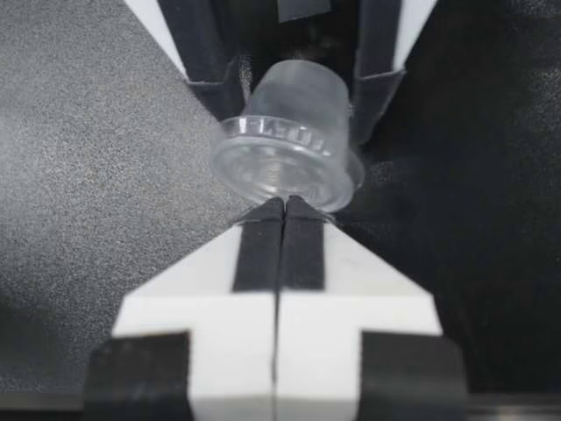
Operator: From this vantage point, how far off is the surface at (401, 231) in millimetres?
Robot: Approx. 174 millimetres
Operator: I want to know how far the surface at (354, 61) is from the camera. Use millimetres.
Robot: Approx. 186 millimetres
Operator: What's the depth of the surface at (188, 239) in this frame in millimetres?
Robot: Approx. 196 millimetres
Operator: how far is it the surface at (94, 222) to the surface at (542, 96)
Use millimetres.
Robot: Approx. 158 millimetres
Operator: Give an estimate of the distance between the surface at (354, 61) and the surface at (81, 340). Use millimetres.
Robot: Approx. 138 millimetres
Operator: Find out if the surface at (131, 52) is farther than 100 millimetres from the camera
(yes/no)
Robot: Yes
